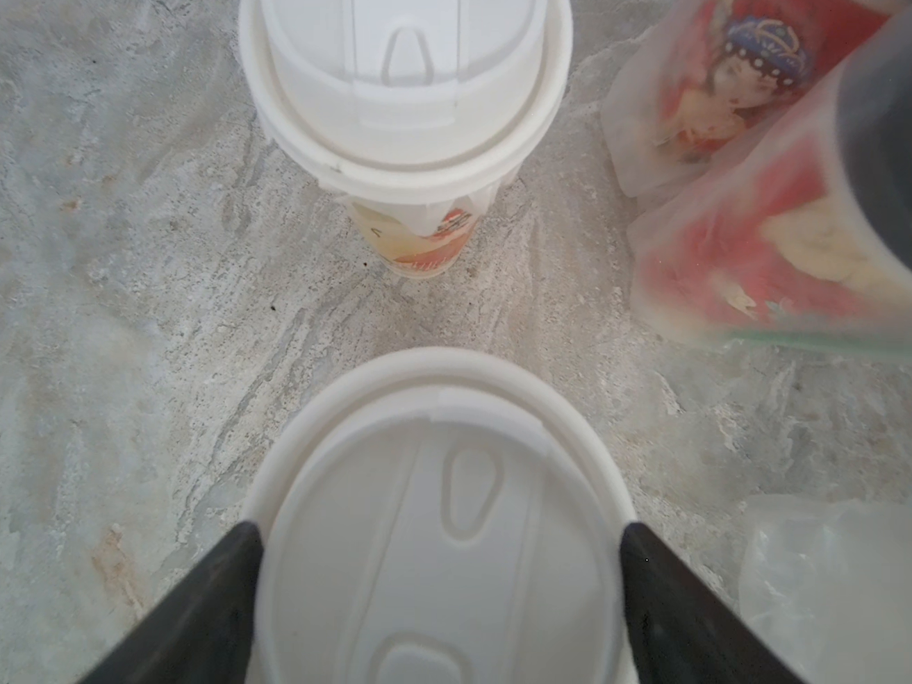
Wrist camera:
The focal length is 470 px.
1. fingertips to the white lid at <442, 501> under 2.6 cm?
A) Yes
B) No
A
